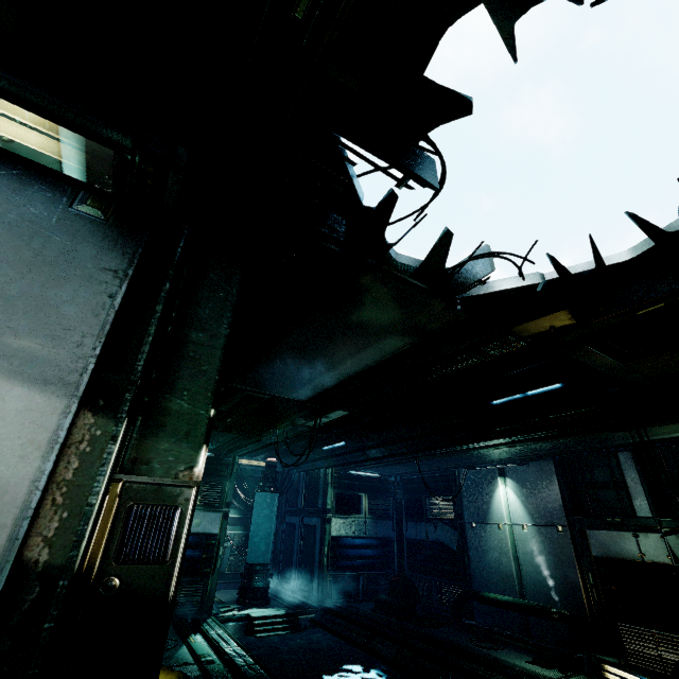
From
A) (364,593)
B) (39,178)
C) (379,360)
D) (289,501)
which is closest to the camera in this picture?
(39,178)

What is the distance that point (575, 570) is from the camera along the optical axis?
860 centimetres

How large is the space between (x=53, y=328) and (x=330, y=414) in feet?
18.3

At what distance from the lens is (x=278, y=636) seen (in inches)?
377

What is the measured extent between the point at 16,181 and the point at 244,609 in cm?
1324

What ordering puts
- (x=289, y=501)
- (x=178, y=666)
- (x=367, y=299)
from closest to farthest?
(x=367, y=299) < (x=178, y=666) < (x=289, y=501)

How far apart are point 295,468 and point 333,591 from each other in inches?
191

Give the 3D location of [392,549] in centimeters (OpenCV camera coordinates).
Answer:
(213, 850, 1377)

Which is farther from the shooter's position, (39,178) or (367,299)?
(367,299)

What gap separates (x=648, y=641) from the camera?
721cm

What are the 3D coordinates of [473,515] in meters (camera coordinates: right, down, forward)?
(4.49, 5.87, 11.36)

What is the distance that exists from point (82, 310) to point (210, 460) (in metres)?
11.2

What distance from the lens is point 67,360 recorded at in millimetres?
1263

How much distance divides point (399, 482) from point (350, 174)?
14.3m

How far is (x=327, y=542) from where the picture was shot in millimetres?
12250

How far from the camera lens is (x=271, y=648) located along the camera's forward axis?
914 cm

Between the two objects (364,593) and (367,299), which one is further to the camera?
(364,593)

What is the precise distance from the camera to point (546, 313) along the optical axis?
341 cm

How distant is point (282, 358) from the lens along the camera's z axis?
439 cm

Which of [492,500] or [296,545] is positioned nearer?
[492,500]

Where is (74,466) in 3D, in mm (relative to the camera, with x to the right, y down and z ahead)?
(-905, 434, 1161)

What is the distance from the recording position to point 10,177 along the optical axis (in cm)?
139

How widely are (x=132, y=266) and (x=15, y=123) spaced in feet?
2.14
